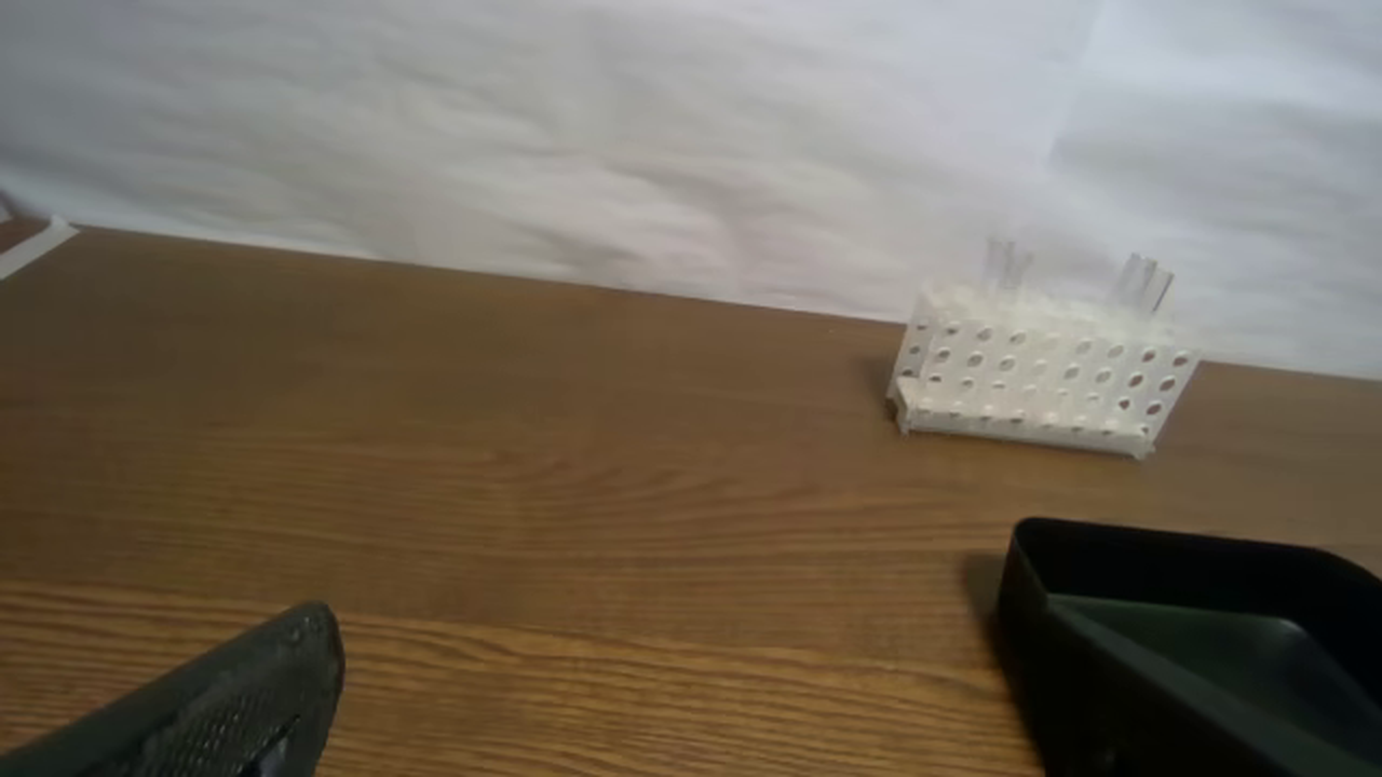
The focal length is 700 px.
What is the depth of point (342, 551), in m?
0.335
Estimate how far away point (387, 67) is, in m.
0.558
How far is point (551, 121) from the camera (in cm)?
57.6
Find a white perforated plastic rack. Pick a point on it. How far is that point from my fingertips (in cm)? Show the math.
Where the fingertips would meet: at (677, 649), depth ~ 9.6 cm
White perforated plastic rack: at (1028, 367), depth ~ 46.4 cm
Forward = object depth - fingertip depth = 46.4 - 9.6 = 36.8 cm
Right of the fingertips ~ 23.5 cm
Down from the fingertips ~ -5.1 cm
Distance = sqrt(forward**2 + right**2 + down**2) = sqrt(36.8**2 + 23.5**2 + (-5.1)**2) = 44.0 cm
